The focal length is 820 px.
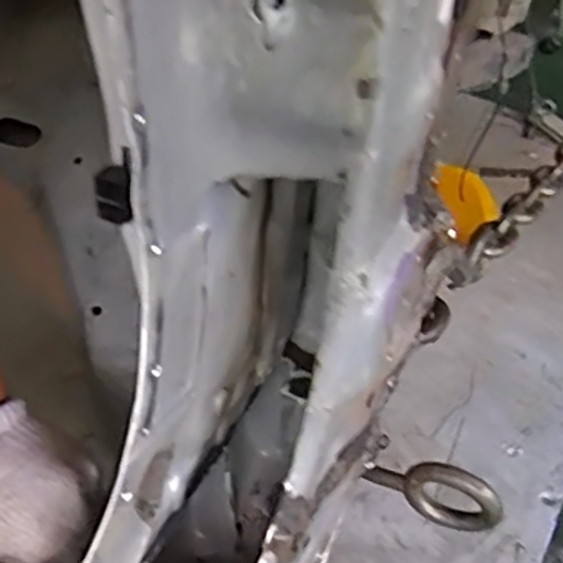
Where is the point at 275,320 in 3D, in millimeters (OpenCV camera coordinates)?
(-3, 23, 467)

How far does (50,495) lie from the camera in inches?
15.89

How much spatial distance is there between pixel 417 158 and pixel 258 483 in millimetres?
310

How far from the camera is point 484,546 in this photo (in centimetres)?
102.5

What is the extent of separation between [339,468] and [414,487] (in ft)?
0.45

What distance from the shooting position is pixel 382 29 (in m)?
0.30

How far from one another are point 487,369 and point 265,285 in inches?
37.38

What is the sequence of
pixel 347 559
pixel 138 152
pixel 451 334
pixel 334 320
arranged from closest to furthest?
pixel 138 152 → pixel 334 320 → pixel 347 559 → pixel 451 334

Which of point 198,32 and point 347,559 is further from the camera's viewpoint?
point 347,559

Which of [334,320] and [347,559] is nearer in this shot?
[334,320]

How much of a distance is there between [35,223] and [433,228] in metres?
0.43

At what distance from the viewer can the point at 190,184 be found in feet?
1.14

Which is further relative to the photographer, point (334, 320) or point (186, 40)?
point (334, 320)

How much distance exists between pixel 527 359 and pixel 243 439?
850 millimetres

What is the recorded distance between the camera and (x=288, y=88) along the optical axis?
0.33 meters

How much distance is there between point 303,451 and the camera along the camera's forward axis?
1.292 feet

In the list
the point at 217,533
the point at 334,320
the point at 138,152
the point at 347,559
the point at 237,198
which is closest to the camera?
the point at 138,152

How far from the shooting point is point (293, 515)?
1.315 ft

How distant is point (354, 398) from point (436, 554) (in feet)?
2.24

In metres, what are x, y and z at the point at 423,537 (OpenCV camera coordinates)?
(0.183, 0.329, 1.030)

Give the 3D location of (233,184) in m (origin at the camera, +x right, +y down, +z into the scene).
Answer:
(-0.024, -0.046, 0.404)

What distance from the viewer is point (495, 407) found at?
1.23 m

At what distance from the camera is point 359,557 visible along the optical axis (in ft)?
3.25
